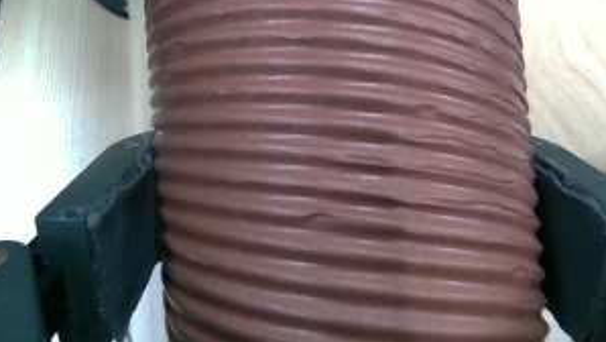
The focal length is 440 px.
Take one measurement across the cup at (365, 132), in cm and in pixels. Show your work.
True span ≈ 6.3 cm
Edge pixels: (157, 147), (528, 121)
Span in pixels = √((528 − 157)² + (147 − 121)²) = 372 px
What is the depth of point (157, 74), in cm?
7.7
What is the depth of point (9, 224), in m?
0.20
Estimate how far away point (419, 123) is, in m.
0.06
